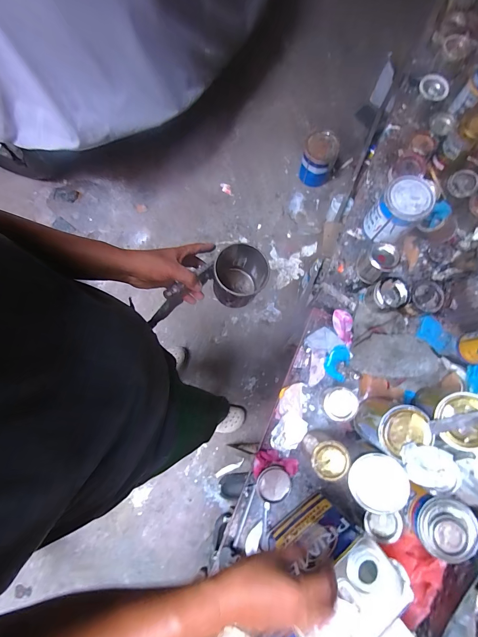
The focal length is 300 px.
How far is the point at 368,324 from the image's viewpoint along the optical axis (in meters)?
0.714

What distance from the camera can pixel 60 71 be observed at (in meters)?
0.888

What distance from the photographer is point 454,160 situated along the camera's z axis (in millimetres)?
704

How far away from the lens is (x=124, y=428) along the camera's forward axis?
349 mm

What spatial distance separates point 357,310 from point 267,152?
116.3 centimetres

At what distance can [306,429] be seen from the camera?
2.316ft

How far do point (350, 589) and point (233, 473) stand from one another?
35.34 inches

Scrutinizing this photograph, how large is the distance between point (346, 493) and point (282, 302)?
0.913 metres

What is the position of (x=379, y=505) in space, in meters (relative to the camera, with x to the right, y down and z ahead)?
(0.258, 0.343, 0.554)

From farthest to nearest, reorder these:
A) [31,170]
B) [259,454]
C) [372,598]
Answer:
[31,170] > [259,454] > [372,598]

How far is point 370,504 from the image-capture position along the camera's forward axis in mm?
559

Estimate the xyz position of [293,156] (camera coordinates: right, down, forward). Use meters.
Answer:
(0.279, -0.825, 1.537)

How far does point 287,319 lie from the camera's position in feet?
4.693

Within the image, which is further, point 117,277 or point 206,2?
point 206,2

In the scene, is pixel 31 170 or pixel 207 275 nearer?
pixel 207 275

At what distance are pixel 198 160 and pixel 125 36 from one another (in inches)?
27.09

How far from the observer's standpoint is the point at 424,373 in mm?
679

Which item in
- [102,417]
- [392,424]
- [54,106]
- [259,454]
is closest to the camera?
[102,417]

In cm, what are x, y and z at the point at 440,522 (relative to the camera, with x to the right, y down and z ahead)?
(36.0, 36.6, 54.1)

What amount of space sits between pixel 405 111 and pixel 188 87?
30.03 inches

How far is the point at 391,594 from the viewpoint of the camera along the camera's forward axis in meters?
0.433

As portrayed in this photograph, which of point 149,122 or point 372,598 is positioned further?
point 149,122

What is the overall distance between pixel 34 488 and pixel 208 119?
176.7cm
